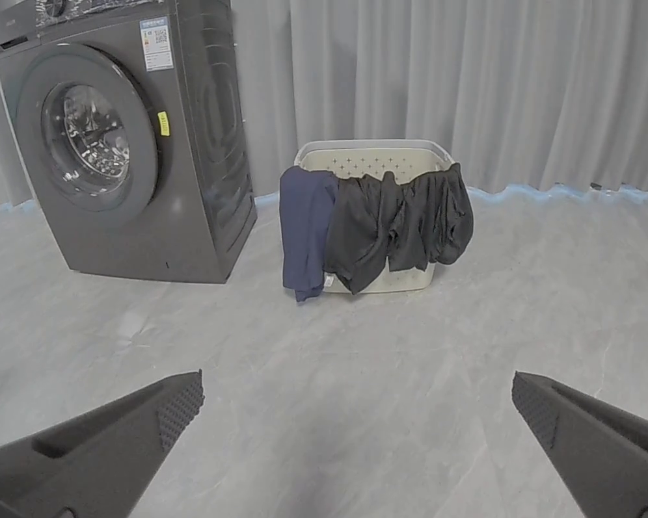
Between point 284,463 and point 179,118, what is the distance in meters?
0.731

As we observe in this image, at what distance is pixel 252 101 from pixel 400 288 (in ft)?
2.800

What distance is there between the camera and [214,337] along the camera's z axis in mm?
835

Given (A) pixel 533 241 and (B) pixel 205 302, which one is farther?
(A) pixel 533 241

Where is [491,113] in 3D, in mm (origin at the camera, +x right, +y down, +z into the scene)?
(648, -552, 1136)

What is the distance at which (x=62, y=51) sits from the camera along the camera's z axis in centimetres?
58.3

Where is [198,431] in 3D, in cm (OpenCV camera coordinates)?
(-25.0, 34.9, 63.7)

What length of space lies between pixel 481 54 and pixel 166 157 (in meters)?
1.083

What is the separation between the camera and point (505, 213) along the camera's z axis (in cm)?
121.6

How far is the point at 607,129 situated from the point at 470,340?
1145 millimetres

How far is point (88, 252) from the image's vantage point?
96.3 cm

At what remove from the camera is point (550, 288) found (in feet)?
2.859

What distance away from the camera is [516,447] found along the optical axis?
0.552 metres

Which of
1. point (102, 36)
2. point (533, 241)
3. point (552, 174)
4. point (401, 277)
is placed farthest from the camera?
point (552, 174)

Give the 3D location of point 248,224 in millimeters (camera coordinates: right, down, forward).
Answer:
(-264, -117, 1176)

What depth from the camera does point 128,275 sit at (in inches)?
39.45

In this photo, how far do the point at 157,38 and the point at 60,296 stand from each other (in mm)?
859

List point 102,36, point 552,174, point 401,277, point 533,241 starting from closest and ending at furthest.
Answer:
point 102,36, point 401,277, point 533,241, point 552,174

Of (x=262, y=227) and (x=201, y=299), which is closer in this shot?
(x=201, y=299)

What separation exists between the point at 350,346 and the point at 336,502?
1.137ft

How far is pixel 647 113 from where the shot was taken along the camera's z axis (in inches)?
40.07

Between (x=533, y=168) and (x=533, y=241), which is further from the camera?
(x=533, y=168)

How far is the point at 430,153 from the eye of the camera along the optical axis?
891mm
